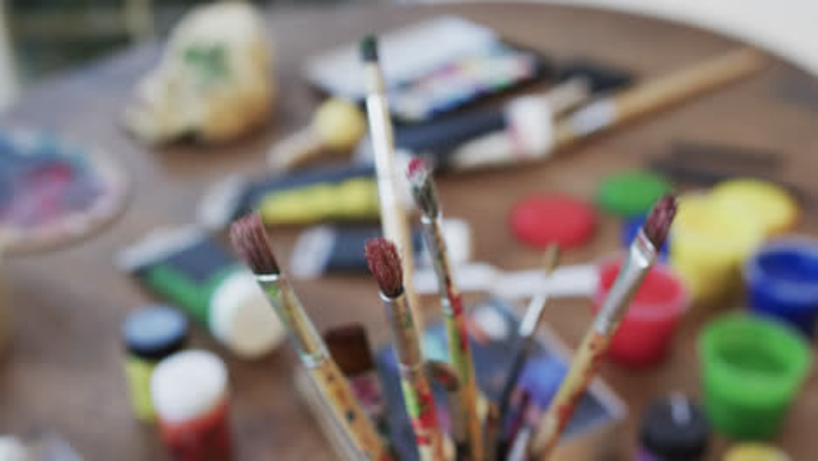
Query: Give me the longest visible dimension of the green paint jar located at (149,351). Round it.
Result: Around 5 cm.
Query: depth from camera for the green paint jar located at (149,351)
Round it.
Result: Around 62 cm.
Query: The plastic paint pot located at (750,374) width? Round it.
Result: Around 6 cm.
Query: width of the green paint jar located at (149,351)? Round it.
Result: Around 3 cm.
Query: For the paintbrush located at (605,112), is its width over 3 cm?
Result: No.
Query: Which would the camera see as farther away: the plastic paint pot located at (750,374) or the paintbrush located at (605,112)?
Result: The paintbrush.
